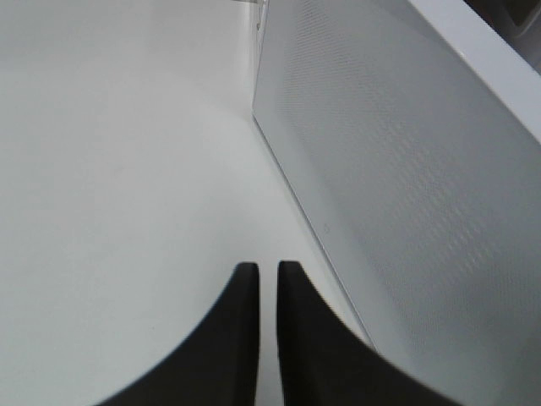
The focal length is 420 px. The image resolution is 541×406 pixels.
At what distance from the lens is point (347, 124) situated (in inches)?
11.74

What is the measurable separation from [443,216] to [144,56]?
1.359 ft

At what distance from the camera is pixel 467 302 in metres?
0.237

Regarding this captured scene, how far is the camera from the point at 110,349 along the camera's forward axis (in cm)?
33.4

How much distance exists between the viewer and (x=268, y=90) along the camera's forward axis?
1.352 feet

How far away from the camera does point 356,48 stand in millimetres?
266

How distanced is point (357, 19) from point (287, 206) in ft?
0.685

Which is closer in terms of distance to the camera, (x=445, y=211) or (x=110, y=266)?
(x=445, y=211)

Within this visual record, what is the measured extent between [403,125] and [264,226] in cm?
19.8

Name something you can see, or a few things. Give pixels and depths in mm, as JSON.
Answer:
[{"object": "door", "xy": [406, 186], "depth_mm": 258}]

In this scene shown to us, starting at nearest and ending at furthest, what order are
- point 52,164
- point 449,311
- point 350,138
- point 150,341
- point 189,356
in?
point 189,356 → point 449,311 → point 350,138 → point 150,341 → point 52,164

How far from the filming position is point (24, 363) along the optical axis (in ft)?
1.055

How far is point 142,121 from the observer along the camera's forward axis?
0.461 m

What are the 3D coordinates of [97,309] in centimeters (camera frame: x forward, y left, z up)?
(34.9, 14.2, -10.4)

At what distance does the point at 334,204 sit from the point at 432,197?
4.72 inches

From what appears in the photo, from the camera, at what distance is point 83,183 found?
0.411m

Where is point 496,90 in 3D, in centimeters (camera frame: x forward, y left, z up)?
(18.3, -9.9, 4.1)

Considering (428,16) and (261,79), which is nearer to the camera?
(428,16)
